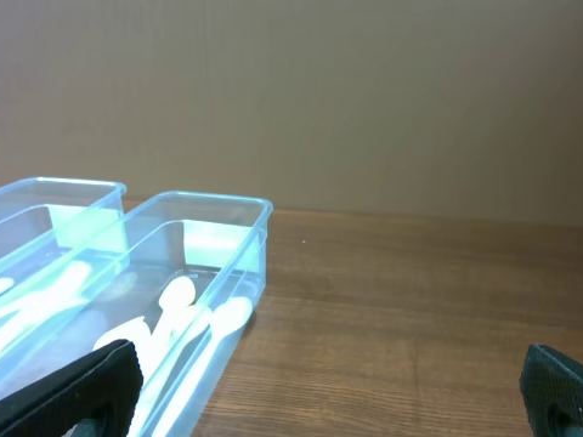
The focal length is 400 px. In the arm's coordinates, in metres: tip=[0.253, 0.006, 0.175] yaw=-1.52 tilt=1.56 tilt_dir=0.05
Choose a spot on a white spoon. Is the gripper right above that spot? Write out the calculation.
White spoon: at (232, 313)
Where the gripper would land: below the image
Gap right in the image ≈ -0.089 m
Gap up in the image ≈ 0.234 m
Image right, in the arm's axes = (cos(yaw), sin(yaw)) = (cos(-1.52), sin(-1.52)) = (0.051, -0.999)
Image up, in the arm's axes = (-sin(yaw), cos(yaw)) = (0.999, 0.051)
Move = gap right × image right + gap up × image up = -0.089 × (0.051, -0.999) + 0.234 × (0.999, 0.051) = (0.229, 0.101) m
Goal = tip + move = (0.253, 0.006) + (0.229, 0.101) = (0.482, 0.107) m
Length of the move = √(0.229² + 0.101²) = 0.250 m
Lined up (within 0.02 m)? 0.250 ≥ 0.02, so no
